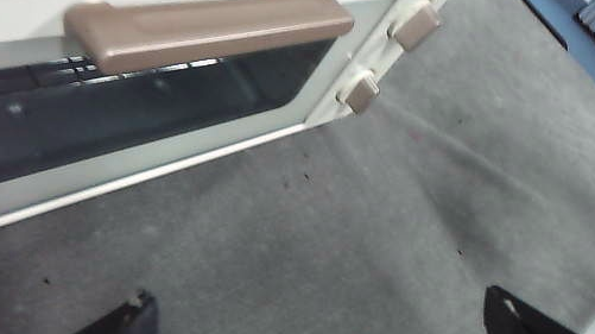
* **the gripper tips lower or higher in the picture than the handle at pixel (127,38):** Lower
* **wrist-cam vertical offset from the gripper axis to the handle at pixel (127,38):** Up: 4.9 cm
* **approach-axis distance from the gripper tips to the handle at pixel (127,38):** 9.2 cm
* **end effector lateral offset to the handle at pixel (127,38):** Left: 7.0 cm
